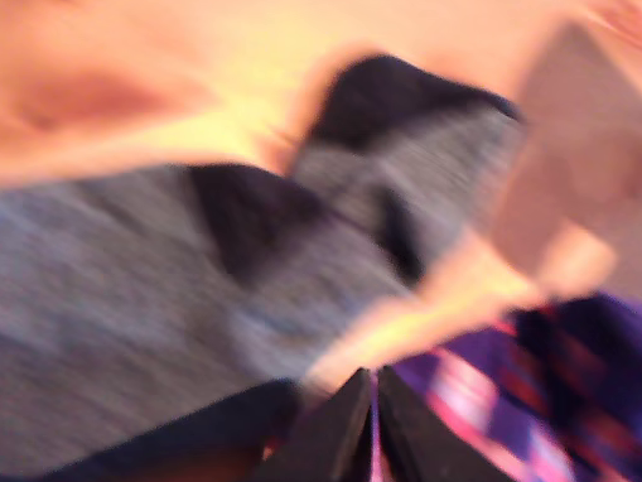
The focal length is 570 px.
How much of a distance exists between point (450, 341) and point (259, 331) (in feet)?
0.23

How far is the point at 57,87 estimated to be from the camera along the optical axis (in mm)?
165

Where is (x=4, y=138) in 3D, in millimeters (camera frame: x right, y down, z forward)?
(-82, -27, 157)

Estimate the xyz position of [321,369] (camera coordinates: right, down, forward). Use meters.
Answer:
(0.000, 0.040, 0.175)

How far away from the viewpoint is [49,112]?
0.533 feet

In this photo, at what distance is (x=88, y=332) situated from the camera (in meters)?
0.15

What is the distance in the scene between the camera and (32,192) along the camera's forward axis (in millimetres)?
156

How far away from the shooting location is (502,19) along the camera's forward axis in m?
0.24

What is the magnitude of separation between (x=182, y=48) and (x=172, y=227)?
0.187ft

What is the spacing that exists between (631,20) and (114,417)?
281 millimetres

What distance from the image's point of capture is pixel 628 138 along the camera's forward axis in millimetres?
253

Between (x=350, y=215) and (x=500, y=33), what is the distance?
0.361 ft

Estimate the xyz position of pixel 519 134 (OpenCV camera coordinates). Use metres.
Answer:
(0.080, -0.043, 0.228)

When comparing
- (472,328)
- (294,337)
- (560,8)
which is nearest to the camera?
(294,337)

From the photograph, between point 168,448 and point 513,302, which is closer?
point 168,448

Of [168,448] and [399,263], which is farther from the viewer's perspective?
[399,263]

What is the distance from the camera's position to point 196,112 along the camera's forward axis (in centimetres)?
17.8

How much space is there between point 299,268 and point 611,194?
0.15 m

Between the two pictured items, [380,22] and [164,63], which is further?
[380,22]

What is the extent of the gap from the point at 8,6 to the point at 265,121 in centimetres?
7.5

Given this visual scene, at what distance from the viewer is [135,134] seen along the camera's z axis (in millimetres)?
170

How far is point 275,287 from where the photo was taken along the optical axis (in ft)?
0.58

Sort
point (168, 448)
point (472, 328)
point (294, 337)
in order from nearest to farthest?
point (168, 448) → point (294, 337) → point (472, 328)
